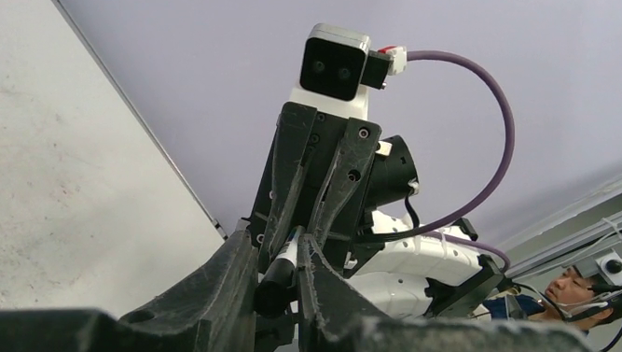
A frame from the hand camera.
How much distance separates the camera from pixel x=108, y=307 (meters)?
Roughly 0.456 metres.
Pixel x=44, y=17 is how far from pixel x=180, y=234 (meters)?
Roughly 0.428 metres.
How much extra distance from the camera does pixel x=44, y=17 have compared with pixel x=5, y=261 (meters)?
Roughly 0.275 metres.
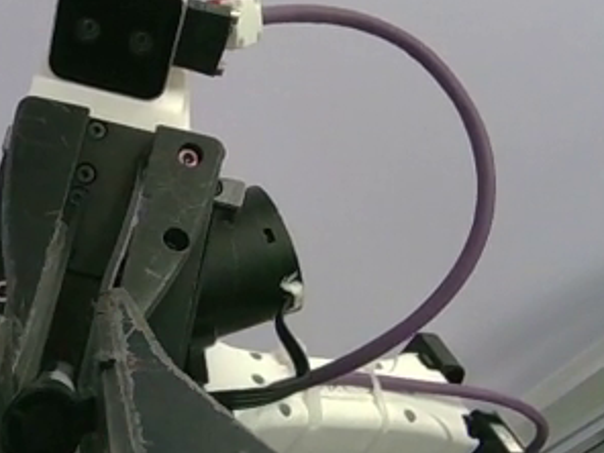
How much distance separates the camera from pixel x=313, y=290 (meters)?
Roughly 0.824 metres.
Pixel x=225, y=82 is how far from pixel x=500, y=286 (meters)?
Roughly 0.297 metres.
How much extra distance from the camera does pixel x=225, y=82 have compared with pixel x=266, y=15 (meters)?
Roughly 0.445 metres.
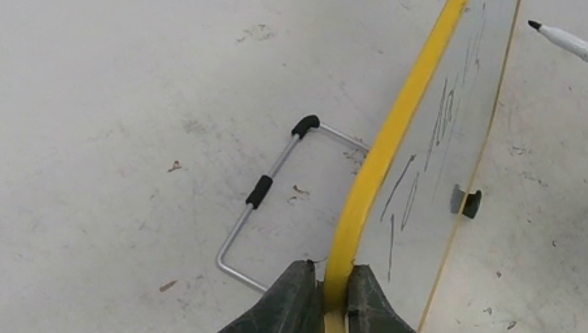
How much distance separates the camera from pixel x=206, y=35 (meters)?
Roughly 0.503 metres.
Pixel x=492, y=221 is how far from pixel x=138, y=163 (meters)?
Roughly 0.305 metres.
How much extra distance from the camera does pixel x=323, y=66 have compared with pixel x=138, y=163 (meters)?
Roughly 0.098 metres.
